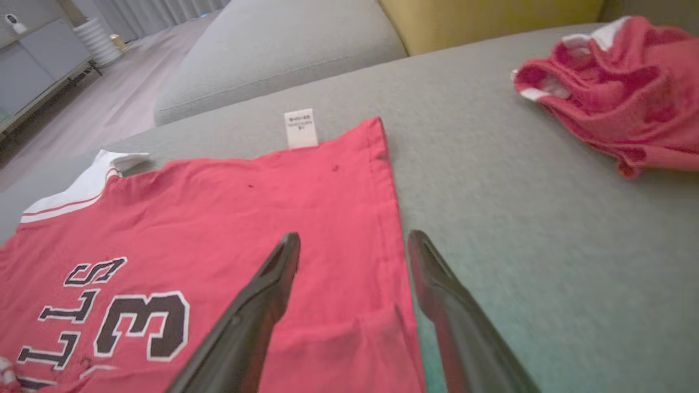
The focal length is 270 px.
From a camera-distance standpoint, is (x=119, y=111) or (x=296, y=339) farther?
(x=119, y=111)

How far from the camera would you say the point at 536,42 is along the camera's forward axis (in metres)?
0.31

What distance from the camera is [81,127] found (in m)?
1.64

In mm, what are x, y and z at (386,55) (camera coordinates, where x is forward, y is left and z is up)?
(515, -71, 314)

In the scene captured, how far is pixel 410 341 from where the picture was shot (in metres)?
0.13

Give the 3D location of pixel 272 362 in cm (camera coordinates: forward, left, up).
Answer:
(14.0, 4.1, -7.6)

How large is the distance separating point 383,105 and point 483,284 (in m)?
0.20

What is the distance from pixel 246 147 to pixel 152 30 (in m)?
4.12

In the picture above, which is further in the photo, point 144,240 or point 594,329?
point 144,240

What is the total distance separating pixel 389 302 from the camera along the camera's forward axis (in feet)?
0.49

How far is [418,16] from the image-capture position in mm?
462

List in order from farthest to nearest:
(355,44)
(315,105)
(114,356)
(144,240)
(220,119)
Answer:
(355,44) > (220,119) > (315,105) > (144,240) > (114,356)

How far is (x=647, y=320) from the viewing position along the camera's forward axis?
12.5 cm

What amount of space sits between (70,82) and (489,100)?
348.8cm

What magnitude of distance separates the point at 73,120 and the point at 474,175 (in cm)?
261.7

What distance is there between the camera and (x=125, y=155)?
0.936 ft

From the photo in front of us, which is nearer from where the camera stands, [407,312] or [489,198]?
[407,312]

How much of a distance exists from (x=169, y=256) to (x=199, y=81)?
49.6 centimetres

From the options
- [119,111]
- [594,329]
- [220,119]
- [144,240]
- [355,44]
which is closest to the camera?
[594,329]

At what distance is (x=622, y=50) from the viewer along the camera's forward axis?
0.19 meters

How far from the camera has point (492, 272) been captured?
0.15 m

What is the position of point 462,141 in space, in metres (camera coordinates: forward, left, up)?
(0.215, -0.091, 0.062)

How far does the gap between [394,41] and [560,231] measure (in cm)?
51.3
